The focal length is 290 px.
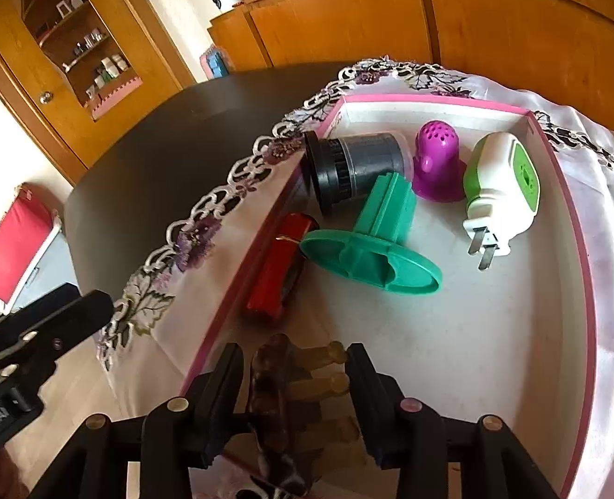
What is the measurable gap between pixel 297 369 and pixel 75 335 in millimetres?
103

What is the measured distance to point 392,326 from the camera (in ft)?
0.467

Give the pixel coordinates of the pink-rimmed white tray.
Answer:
[579,247]

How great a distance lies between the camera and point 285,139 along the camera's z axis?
11.67 inches

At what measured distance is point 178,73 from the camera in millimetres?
1486

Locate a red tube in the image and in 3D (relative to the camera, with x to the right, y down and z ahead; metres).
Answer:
(279,270), at (-0.015, 0.012, 0.159)

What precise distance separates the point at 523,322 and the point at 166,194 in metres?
0.367

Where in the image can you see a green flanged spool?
(374, 252)

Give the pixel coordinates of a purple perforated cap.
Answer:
(437, 163)

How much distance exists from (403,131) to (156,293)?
26.0 centimetres

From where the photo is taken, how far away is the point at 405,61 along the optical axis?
1.303 ft

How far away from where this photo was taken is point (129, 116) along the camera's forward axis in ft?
4.592

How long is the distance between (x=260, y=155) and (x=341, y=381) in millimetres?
257

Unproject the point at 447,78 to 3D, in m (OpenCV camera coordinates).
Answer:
(0.189, -0.232, 0.299)

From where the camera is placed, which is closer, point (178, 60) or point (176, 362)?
point (176, 362)

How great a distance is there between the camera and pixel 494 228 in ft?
0.398

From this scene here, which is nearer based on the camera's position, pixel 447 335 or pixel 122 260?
pixel 447 335

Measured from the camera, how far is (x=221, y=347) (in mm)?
145

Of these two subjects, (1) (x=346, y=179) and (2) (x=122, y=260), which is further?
(2) (x=122, y=260)

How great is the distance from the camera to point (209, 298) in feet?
0.631

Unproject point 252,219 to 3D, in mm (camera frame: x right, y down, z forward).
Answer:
(-44, -25, 230)
